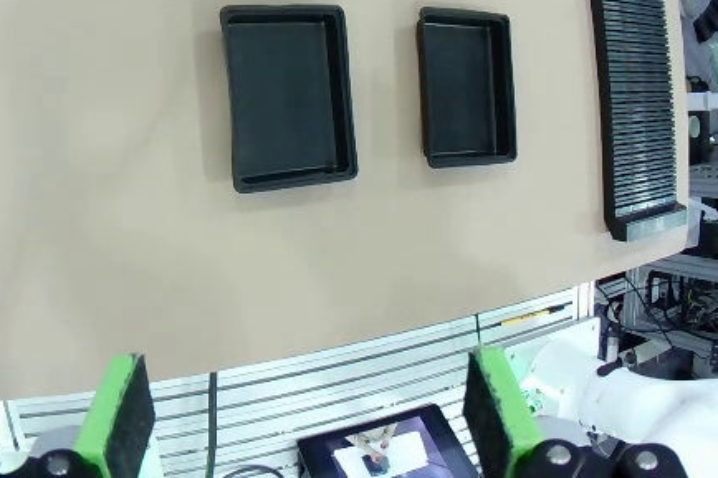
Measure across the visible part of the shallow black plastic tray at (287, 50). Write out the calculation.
True span ≈ 18.8 cm
Edge pixels: (282, 7), (295, 185)
Span in pixels = sqrt((295 - 282)^2 + (185 - 7)^2) = 178 px
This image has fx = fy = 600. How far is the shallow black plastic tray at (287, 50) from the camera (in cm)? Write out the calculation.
Depth = focal length * true span / span in pixels = 600 * 18.8 / 178 = 63.4 cm
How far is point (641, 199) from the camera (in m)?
0.845
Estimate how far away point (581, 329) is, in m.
1.006
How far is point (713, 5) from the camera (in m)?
2.248
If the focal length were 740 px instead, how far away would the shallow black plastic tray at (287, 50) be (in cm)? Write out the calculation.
Depth = focal length * true span / span in pixels = 740 * 18.8 / 178 = 78.2 cm
